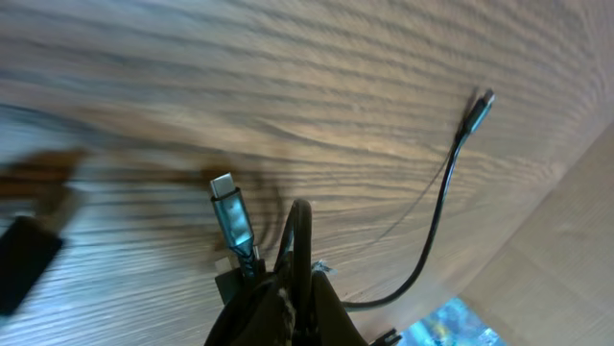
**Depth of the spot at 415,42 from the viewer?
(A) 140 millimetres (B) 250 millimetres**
A

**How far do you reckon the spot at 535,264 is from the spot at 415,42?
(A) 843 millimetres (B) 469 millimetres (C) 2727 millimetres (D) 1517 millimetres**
A

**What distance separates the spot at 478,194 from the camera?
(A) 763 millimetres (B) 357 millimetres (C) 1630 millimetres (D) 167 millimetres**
B

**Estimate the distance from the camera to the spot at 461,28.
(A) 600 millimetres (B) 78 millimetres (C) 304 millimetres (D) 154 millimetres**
D

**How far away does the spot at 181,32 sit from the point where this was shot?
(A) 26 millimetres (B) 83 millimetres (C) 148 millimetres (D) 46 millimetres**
B

